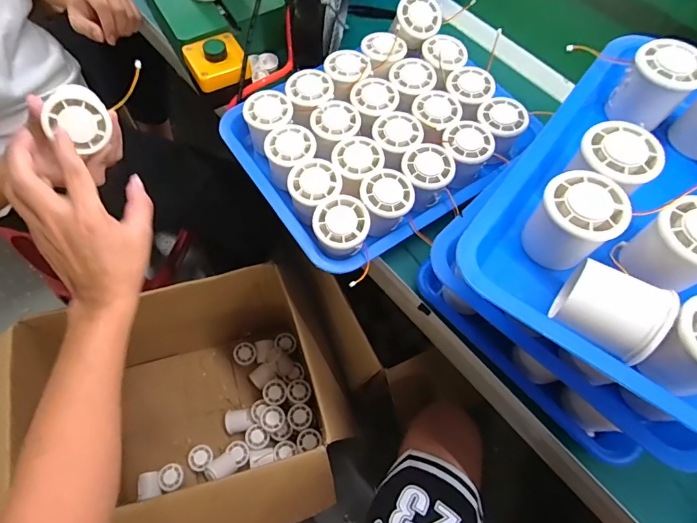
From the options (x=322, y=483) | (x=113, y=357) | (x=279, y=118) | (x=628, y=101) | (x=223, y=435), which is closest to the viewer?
(x=113, y=357)

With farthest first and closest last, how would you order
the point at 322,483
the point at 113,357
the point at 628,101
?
the point at 322,483 → the point at 628,101 → the point at 113,357

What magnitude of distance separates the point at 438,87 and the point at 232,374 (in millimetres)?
883

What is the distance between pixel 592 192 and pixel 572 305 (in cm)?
8.3

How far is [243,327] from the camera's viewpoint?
1.088 metres

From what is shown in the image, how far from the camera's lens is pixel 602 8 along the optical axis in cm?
81.6

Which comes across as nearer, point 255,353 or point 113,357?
point 113,357

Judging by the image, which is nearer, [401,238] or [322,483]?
[401,238]

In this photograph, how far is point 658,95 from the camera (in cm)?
38.2

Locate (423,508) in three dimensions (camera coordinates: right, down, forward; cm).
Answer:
(9.7, 32.1, 54.6)

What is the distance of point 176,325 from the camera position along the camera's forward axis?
3.537 ft

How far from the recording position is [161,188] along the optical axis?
740mm

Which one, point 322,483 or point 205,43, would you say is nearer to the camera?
point 205,43

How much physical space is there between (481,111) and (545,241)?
0.732 feet

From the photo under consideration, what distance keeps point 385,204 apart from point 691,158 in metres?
0.274

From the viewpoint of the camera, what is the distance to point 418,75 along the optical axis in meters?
0.528

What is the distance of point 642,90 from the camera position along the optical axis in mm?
388

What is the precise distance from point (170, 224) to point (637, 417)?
2.391 ft

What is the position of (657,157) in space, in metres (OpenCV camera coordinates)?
(0.224, -0.075, 0.328)

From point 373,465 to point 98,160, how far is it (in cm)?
90.6

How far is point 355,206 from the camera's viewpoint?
17.17 inches

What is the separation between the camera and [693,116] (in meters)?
0.389

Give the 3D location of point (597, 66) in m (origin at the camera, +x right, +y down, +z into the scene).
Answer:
(0.222, -0.174, 0.404)
